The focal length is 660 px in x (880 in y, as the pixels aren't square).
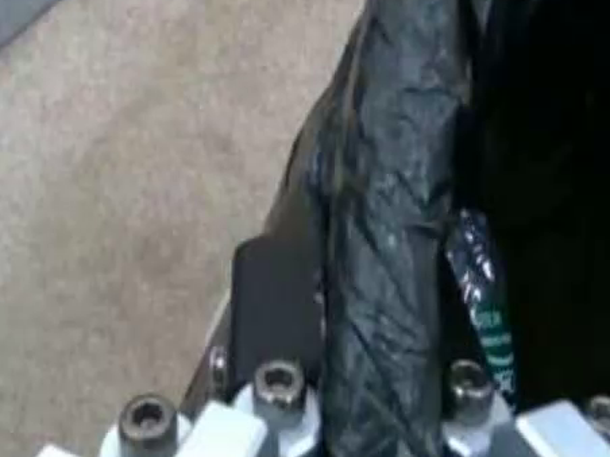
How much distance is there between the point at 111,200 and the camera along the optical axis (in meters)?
0.504

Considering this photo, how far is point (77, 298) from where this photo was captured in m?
0.465

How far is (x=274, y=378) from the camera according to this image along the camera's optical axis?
0.099 meters

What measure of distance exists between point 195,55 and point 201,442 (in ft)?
1.714

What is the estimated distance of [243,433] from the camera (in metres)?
0.085

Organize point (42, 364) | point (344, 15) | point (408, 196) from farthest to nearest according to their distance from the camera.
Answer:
point (344, 15), point (42, 364), point (408, 196)

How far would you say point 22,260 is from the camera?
470 millimetres

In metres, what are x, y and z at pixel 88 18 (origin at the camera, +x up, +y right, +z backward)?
(0.142, -0.194, -0.579)

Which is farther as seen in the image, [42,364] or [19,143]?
[19,143]

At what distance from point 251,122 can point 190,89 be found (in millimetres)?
58

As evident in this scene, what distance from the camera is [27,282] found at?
46.4 cm

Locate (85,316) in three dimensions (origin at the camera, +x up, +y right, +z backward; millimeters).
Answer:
(-47, -156, -461)

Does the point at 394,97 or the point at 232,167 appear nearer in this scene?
the point at 394,97

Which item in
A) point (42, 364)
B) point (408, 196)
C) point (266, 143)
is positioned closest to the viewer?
point (408, 196)

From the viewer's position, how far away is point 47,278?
0.467 meters

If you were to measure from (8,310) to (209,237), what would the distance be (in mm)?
150

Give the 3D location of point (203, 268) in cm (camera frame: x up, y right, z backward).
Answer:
(-2.3, -7.7, -49.4)

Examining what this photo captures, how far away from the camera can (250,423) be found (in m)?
0.087

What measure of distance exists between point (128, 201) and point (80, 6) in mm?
169

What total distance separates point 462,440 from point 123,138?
47.4 centimetres

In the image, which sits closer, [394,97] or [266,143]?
[394,97]

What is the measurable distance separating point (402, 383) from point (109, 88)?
0.501m

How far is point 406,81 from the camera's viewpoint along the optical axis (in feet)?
0.343
